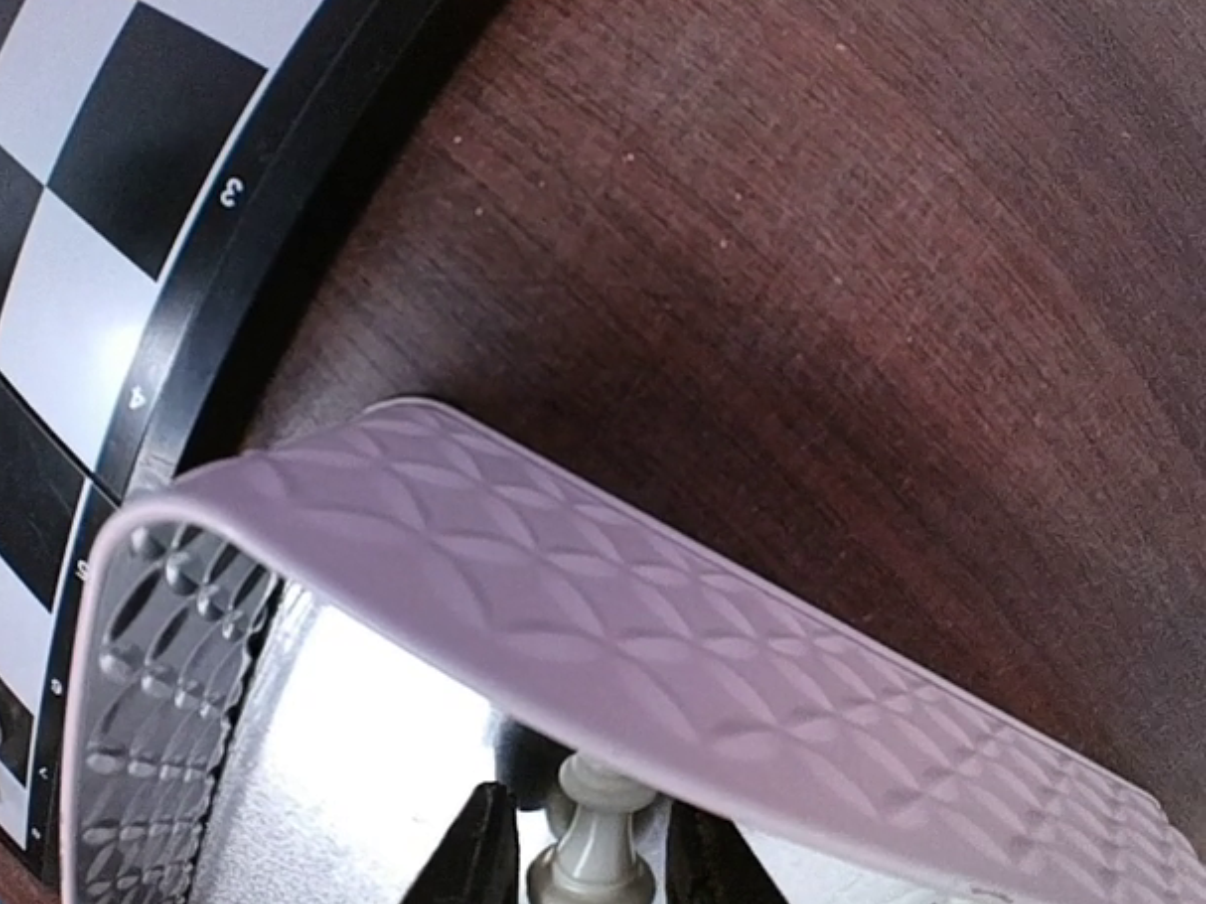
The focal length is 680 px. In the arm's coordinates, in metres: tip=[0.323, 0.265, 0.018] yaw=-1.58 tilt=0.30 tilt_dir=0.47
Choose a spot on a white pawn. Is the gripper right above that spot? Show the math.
White pawn: at (591, 883)
Where the gripper would land: (591, 811)
Error right in the picture ≈ 0.002 m
Error up in the picture ≈ -0.005 m
Picture right, in the arm's axes = (cos(yaw), sin(yaw)) = (cos(-1.58), sin(-1.58)) = (-0.009, -1.000)
Picture up, in the arm's axes = (-sin(yaw), cos(yaw)) = (1.000, -0.009)
Move = error right × picture right + error up × picture up = 0.002 × (-0.009, -1.000) + (-0.005) × (1.000, -0.009) = (-0.005, -0.002) m
New position = tip + move = (0.323, 0.265) + (-0.005, -0.002) = (0.318, 0.263) m
Distance to move = √((-0.005)² + (-0.002)²) = 0.005 m
Lined up (within 0.02 m)? 0.005 < 0.02, so yes
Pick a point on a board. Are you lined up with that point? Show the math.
Board: at (140, 132)
Where the gripper would land: (591, 811)
Error right in the picture ≈ -0.058 m
Error up in the picture ≈ 0.100 m
Picture right, in the arm's axes = (cos(yaw), sin(yaw)) = (cos(-1.58), sin(-1.58)) = (-0.009, -1.000)
Picture up, in the arm's axes = (-sin(yaw), cos(yaw)) = (1.000, -0.009)
Move = error right × picture right + error up × picture up = -0.058 × (-0.009, -1.000) + 0.100 × (1.000, -0.009) = (0.101, 0.057) m
New position = tip + move = (0.323, 0.265) + (0.101, 0.057) = (0.424, 0.322) m
Distance to move = √(0.101² + 0.057²) = 0.116 m
Lined up (within 0.02 m)? 0.116 ≥ 0.02, so no
